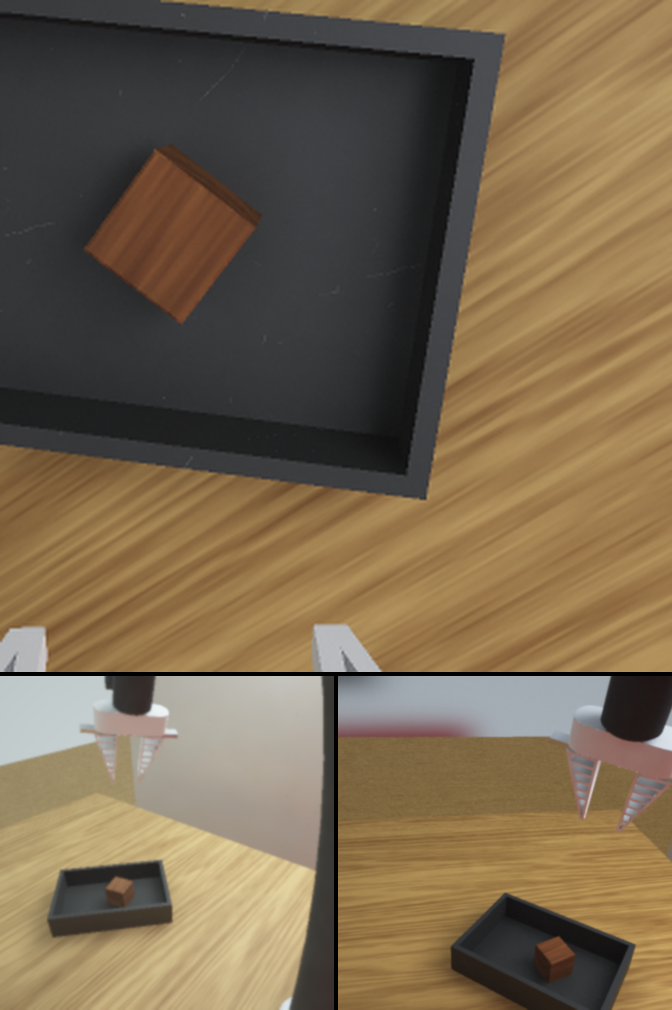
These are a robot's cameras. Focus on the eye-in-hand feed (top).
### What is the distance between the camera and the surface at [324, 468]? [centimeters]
32.4 centimeters

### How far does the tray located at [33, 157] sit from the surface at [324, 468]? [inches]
5.4 inches

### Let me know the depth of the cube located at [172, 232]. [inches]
12.2 inches

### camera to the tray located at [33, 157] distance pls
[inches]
13.4 inches

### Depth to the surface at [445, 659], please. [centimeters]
38.4 centimeters

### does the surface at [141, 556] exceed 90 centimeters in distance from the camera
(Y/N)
N

